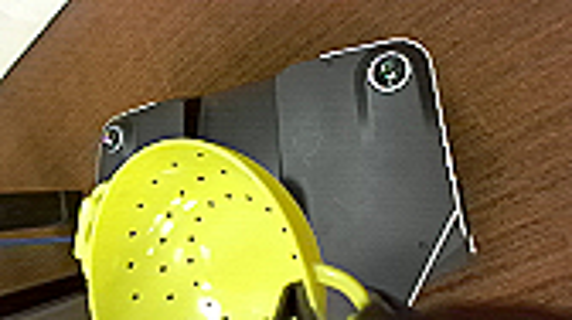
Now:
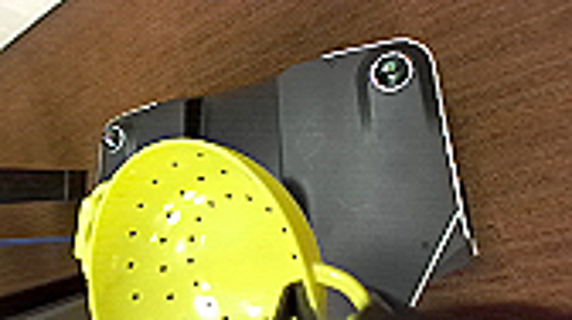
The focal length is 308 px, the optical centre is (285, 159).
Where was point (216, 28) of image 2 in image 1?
[185, 27]
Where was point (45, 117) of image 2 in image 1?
[33, 148]
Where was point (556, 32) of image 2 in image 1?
out of view
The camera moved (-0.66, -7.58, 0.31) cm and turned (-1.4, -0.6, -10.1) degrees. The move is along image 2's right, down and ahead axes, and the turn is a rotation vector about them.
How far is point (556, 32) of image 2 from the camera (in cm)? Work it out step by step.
Same point in image 1: out of view, so can't triangulate
Depth ≈ 57.3 cm
